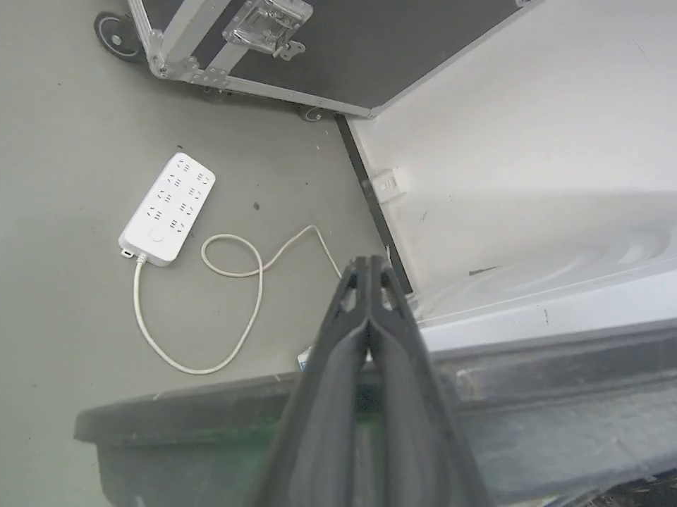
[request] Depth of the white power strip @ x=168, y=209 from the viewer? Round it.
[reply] The white power strip @ x=168, y=209 has a depth from the camera of 70 cm.
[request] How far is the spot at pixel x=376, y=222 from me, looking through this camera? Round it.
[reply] The camera depth at the spot at pixel x=376, y=222 is 125 cm.
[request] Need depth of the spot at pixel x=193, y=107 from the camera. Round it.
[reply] The spot at pixel x=193, y=107 appears at a camera distance of 87 cm.
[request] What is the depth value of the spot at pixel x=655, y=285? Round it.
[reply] The depth of the spot at pixel x=655, y=285 is 41 cm.
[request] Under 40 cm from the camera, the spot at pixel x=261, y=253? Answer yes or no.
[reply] No
